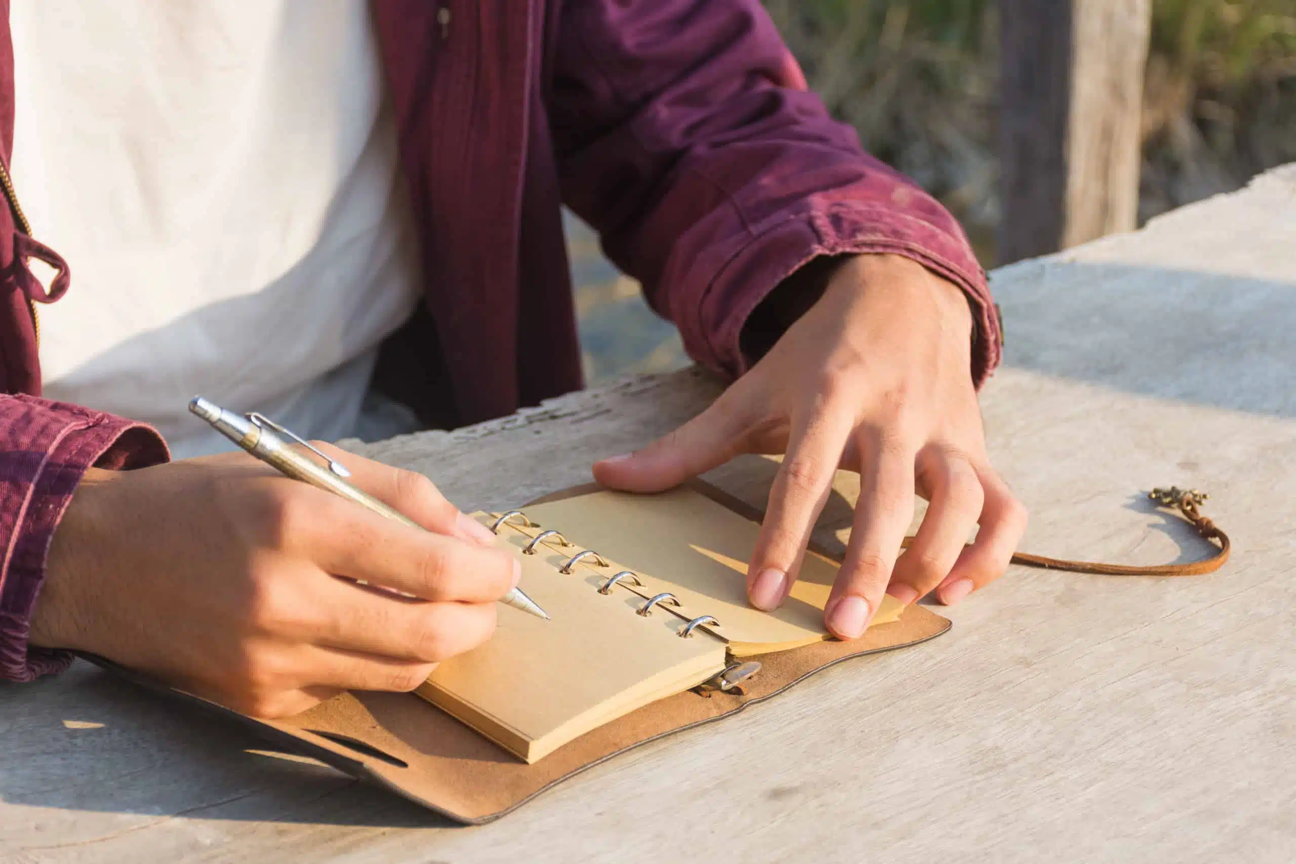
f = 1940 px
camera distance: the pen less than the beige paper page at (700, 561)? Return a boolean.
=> true
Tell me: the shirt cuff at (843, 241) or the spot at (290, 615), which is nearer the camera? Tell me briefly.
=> The spot at (290, 615) is nearer.
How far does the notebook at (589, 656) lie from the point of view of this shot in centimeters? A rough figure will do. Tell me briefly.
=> It's 60 centimeters away.
